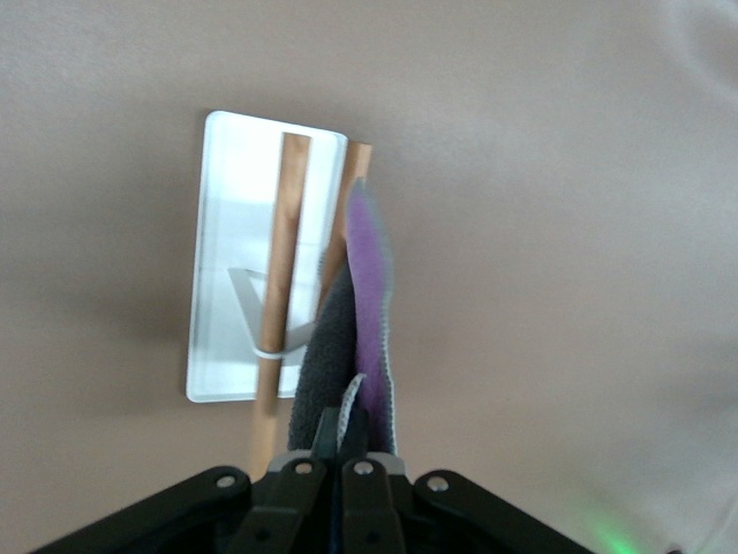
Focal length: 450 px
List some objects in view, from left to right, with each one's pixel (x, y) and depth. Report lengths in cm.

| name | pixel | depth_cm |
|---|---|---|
| white plastic tray | [241, 154] | 33.0 |
| wooden stick | [295, 148] | 21.9 |
| wooden stick | [358, 155] | 25.7 |

